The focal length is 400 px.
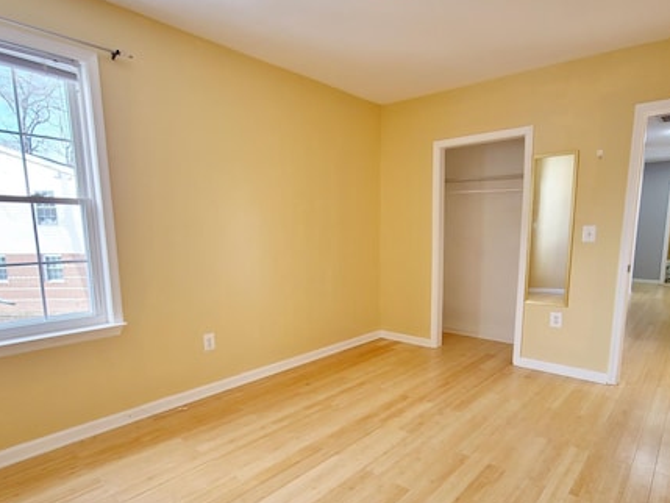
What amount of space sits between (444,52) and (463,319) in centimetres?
288

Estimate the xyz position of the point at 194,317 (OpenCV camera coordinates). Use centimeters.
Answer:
(-102, 50, 291)

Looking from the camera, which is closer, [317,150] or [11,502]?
[11,502]

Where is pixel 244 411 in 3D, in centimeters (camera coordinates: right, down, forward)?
(-63, 114, 274)

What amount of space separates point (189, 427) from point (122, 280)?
103cm

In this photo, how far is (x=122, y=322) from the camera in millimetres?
2531

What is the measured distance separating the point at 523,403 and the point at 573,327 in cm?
94

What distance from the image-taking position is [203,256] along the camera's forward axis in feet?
9.72

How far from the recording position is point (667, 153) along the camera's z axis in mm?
7092

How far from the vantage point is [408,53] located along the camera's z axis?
316cm

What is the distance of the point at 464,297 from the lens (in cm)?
466

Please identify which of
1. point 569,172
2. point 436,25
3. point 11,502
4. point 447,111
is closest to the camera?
point 11,502

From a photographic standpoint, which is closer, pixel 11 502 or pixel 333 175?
pixel 11 502

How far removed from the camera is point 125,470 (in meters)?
2.06

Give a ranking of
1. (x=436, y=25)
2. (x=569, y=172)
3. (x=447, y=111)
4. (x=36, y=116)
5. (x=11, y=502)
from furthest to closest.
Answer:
(x=447, y=111) > (x=569, y=172) > (x=436, y=25) > (x=36, y=116) > (x=11, y=502)

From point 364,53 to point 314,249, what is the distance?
1.66 m

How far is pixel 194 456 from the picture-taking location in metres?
2.18

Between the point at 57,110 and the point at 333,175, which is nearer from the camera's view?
the point at 57,110

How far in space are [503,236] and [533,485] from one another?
2.90 m

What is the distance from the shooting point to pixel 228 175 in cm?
311

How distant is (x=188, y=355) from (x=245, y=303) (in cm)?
60

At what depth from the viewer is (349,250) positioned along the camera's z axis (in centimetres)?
419

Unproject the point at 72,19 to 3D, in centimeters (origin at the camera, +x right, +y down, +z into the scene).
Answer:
(-144, -126, 238)
